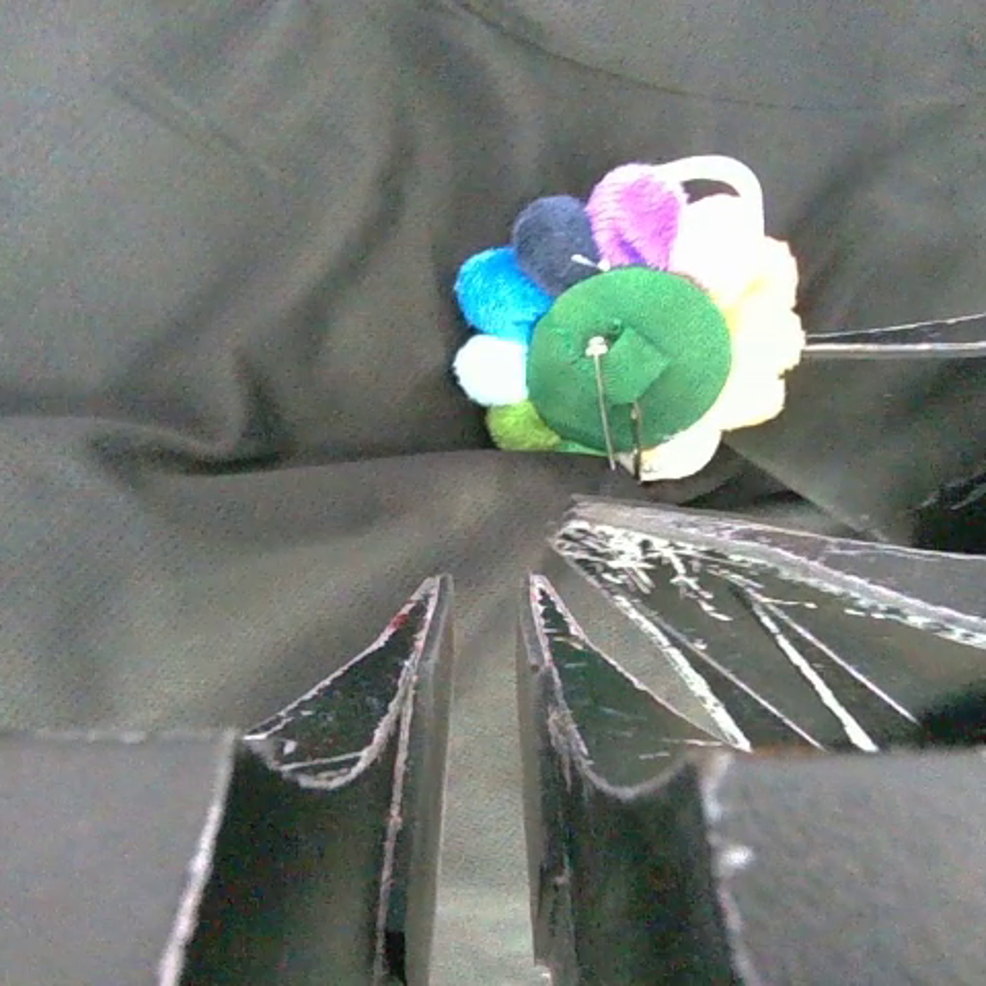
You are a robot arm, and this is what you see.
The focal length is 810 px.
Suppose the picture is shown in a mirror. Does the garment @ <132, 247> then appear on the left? no
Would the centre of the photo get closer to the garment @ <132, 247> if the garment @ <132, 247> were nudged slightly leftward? no
